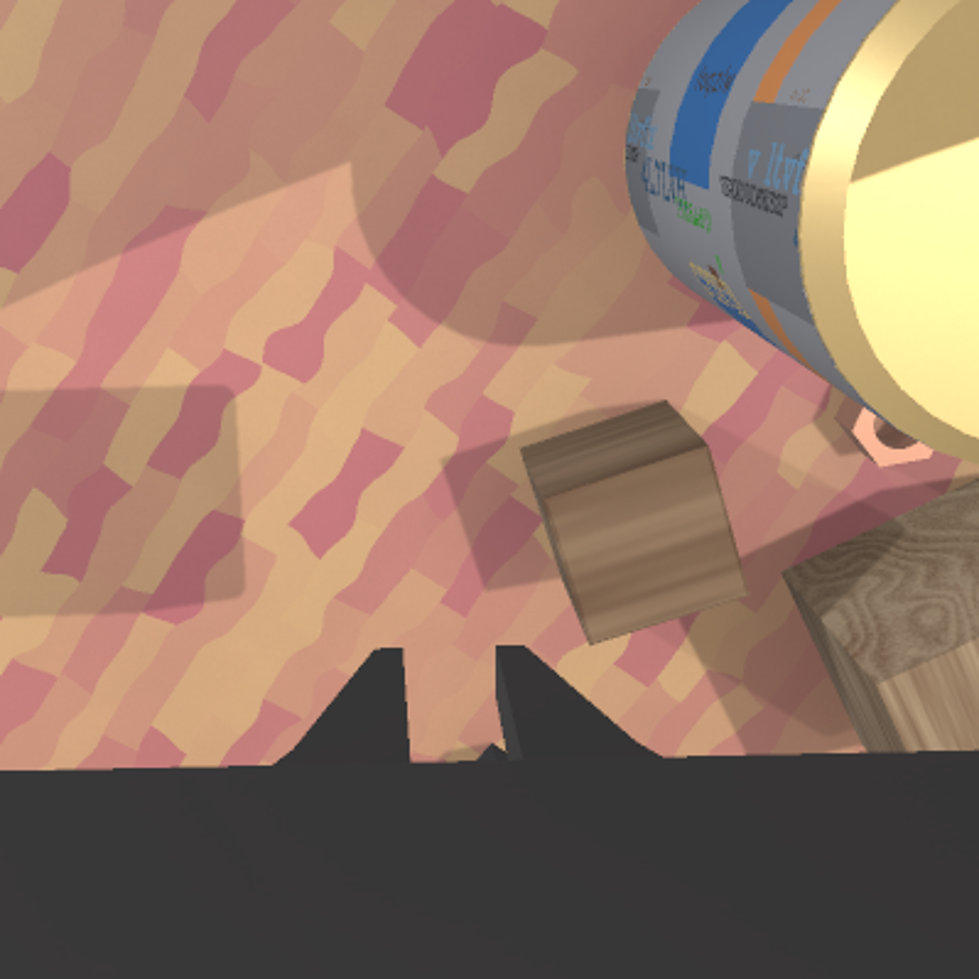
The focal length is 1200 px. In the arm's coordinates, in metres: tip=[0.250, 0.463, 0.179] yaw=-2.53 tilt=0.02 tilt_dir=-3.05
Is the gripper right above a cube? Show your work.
Cube: pixel (938, 621)
Spot straight below the gripper: (409, 441)
Offset right in the picture ≈ 0.104 m
Offset up in the picture ≈ -0.028 m
Picture right, in the arm's axes = (cos(yaw), sin(yaw)) = (cos(-2.53), sin(-2.53)) = (-0.819, -0.574)
Picture up, in the arm's axes = (-sin(yaw), cos(yaw)) = (0.574, -0.819)
Move = offset right × picture right + offset up × picture up = 0.104 × (-0.819, -0.574) + (-0.028) × (0.574, -0.819) = (-0.101, -0.037) m
Target = tip + move = (0.250, 0.463) + (-0.101, -0.037) = (0.149, 0.426) m
Length of the move = √((-0.101)² + (-0.037)²) = 0.108 m
Lined up (within 0.02 m)? 0.108 ≥ 0.02, so no
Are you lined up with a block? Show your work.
Block: pixel (636, 521)
Spot straight below the gripper: (409, 441)
Offset right in the picture ≈ 0.044 m
Offset up in the picture ≈ -0.008 m
Picture right, in the arm's axes = (cos(yaw), sin(yaw)) = (cos(-2.53), sin(-2.53)) = (-0.819, -0.574)
Picture up, in the arm's axes = (-sin(yaw), cos(yaw)) = (0.574, -0.819)
Move = offset right × picture right + offset up × picture up = 0.044 × (-0.819, -0.574) + (-0.008) × (0.574, -0.819) = (-0.041, -0.019) m
Target = tip + move = (0.250, 0.463) + (-0.041, -0.019) = (0.209, 0.444) m
Length of the move = √((-0.041)² + (-0.019)²) = 0.045 m
Lined up (within 0.02 m)? 0.045 ≥ 0.02, so no
